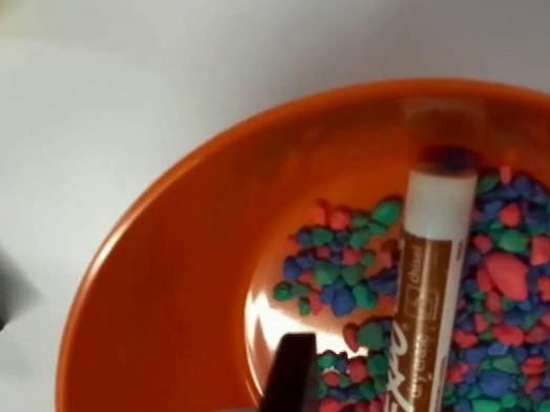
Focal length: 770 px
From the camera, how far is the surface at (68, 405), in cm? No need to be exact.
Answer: I'd say 19 centimetres.
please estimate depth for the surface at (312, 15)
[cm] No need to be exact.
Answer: It's 21 centimetres away.
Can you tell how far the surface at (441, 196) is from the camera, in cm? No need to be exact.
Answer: Roughly 20 centimetres.
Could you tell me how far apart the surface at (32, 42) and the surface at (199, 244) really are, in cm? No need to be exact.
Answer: Roughly 8 centimetres in a straight line.
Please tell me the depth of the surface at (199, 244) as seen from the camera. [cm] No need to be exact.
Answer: 21 centimetres, roughly.
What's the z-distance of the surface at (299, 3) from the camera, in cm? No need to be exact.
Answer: It's 21 centimetres away.
